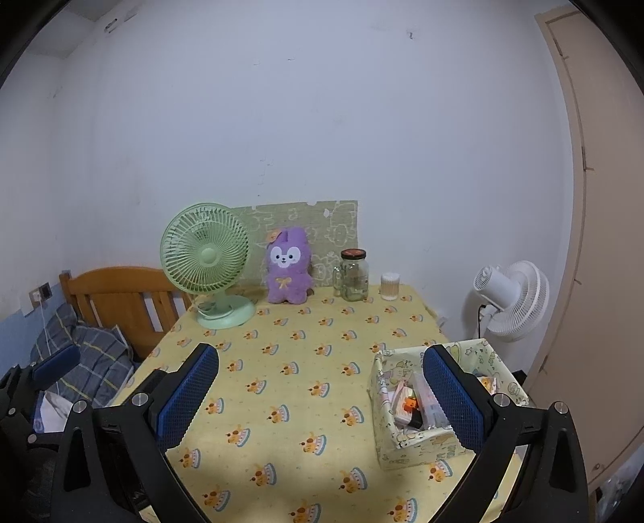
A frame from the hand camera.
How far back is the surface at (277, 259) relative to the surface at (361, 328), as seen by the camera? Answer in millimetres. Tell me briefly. Estimated 128 millimetres.
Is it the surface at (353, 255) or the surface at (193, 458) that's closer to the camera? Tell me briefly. Should be the surface at (193, 458).
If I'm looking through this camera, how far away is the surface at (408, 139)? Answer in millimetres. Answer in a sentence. The depth is 655 millimetres.
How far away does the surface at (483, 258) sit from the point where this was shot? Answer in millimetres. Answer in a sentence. Its depth is about 787 millimetres.
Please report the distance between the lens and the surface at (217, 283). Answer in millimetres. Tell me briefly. Around 545 millimetres.
